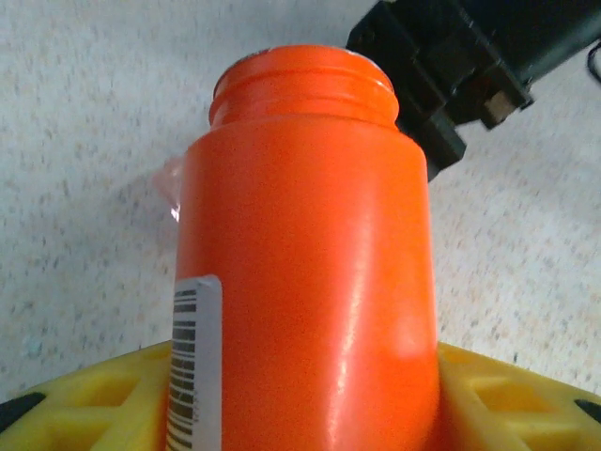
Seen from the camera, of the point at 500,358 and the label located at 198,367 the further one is the point at 500,358.
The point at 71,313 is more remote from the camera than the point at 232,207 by 10.9 centimeters.
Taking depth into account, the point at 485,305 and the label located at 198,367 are 20.6 centimeters apart.
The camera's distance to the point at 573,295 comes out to 23.6 centimeters.
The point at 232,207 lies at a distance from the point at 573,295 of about 26.3 centimeters.
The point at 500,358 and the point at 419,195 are 18.0 centimeters apart.
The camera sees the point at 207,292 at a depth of 6.0 centimeters.
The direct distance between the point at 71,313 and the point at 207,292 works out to 14.6 centimeters.
